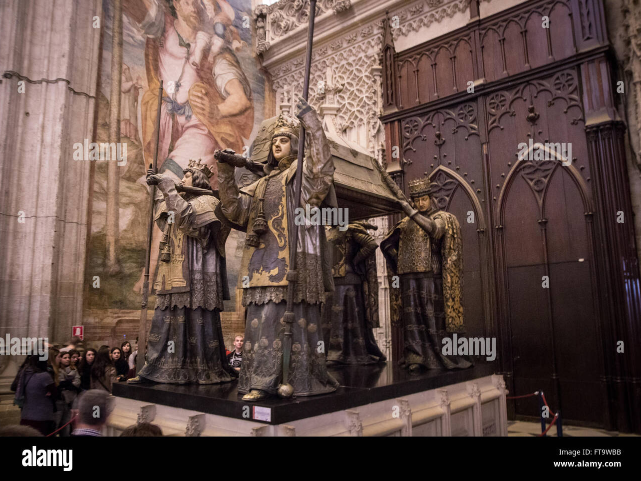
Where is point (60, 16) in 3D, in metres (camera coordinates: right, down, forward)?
(-4.44, -3.81, 8.31)

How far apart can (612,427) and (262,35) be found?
1107cm

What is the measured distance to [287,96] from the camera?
12.2 m

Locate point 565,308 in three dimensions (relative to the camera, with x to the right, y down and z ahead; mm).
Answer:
(3662, 1013, 7254)

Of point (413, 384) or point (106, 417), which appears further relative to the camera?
point (413, 384)

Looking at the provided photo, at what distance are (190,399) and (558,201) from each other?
6.34 meters

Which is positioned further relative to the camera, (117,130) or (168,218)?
(117,130)

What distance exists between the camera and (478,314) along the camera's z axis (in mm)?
8166

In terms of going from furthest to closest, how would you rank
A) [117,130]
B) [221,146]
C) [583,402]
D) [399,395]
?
[221,146], [117,130], [583,402], [399,395]

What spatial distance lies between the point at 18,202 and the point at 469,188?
735 cm

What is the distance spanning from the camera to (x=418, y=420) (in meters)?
4.19

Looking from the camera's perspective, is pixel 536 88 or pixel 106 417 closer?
pixel 106 417

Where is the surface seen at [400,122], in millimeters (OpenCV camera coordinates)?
(1586, -2332, 9629)

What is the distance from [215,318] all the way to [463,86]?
6.54m

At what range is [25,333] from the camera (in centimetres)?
719

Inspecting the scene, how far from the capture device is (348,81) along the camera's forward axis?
10.9 m

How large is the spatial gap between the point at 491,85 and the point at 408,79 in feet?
5.93

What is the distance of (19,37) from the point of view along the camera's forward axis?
7858 millimetres

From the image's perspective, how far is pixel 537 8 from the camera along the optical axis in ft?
26.5

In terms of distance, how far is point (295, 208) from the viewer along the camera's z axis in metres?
3.56

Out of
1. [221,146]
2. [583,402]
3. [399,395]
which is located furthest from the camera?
[221,146]

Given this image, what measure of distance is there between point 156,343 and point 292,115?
7.50 m

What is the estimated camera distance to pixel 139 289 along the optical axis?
8.89m
